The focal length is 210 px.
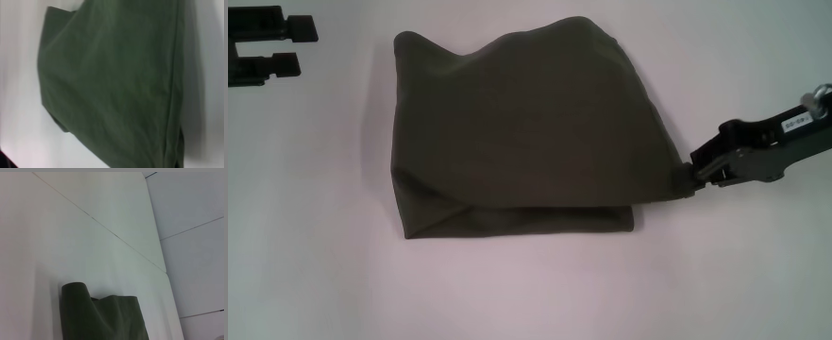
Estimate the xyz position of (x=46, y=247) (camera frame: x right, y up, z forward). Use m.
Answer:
(-0.102, 0.017, 0.343)

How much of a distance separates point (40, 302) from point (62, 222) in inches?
6.56

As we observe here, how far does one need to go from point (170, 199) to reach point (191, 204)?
0.112 meters

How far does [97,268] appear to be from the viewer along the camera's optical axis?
0.458m

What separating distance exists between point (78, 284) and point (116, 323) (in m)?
0.099

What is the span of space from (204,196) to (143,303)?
2.183 ft

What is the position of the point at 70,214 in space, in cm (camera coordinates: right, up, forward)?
(-8.1, 8.7, 43.5)

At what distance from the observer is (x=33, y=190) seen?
0.361 metres

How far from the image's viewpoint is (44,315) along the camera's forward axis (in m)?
0.297

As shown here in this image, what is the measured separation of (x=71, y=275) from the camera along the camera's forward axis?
14.78 inches

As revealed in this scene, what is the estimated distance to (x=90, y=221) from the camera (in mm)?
499

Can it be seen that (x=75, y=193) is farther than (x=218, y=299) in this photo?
No

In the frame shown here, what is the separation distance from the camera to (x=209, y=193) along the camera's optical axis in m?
0.995

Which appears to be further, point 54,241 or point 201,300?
point 201,300

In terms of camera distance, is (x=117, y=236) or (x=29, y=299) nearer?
(x=29, y=299)

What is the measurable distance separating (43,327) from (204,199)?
96.0cm

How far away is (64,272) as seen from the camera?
363 millimetres

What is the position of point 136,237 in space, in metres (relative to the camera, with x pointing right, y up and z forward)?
(0.098, 0.073, 0.766)

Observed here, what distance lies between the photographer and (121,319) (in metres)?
0.381

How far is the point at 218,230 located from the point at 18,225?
2.858 ft

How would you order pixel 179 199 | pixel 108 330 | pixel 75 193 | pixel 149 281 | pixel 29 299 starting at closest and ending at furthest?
pixel 29 299 → pixel 108 330 → pixel 75 193 → pixel 149 281 → pixel 179 199

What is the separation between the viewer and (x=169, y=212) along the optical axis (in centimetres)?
108.3

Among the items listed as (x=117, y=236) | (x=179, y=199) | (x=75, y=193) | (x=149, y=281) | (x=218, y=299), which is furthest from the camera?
(x=179, y=199)
